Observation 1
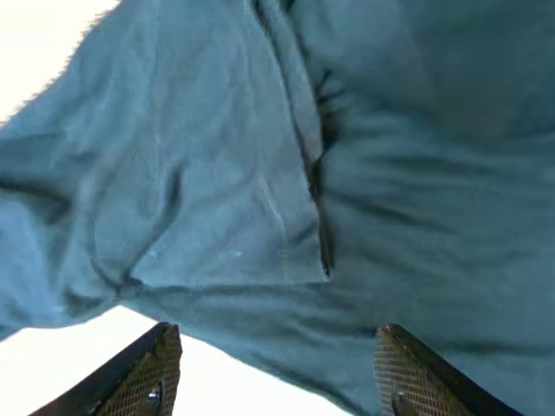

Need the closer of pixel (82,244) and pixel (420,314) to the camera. Comparing pixel (82,244) with pixel (420,314), the nearer to the camera is pixel (420,314).
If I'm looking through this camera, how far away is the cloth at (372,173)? Judging by eye, the cloth at (372,173) is 6.6 inches from the camera.
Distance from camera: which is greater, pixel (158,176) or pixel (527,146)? Ranking pixel (158,176) and pixel (527,146) by depth, the farther comes out as pixel (158,176).
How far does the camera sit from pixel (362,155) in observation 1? Pixel (362,155) in observation 1 is at a depth of 6.6 inches.
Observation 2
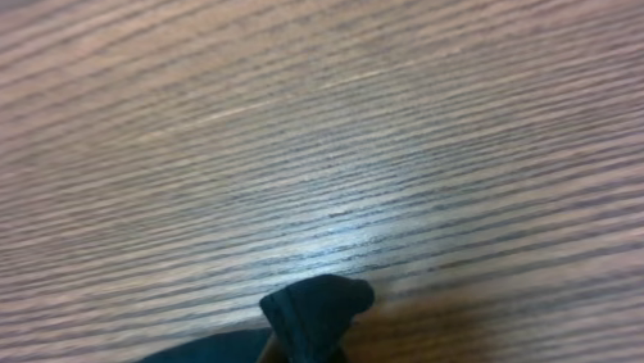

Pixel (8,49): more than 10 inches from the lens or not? No.
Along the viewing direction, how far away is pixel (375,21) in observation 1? Pixel (375,21) in observation 1 appears at a camera distance of 6.1 inches.
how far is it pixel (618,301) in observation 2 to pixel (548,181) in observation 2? Pixel (618,301) in observation 2 and pixel (548,181) in observation 2 are 1.6 inches apart.
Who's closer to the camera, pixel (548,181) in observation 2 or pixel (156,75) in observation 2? Of pixel (548,181) in observation 2 and pixel (156,75) in observation 2, the camera is closer to pixel (548,181) in observation 2.
